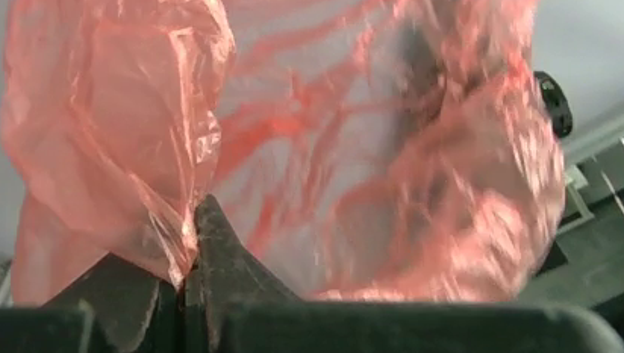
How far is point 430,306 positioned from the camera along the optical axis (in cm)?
3.7

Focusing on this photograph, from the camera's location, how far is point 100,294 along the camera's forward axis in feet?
0.265

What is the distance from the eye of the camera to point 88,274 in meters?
0.083

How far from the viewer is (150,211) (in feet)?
0.356

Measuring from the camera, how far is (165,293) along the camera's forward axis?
83mm

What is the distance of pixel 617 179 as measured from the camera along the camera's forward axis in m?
5.519
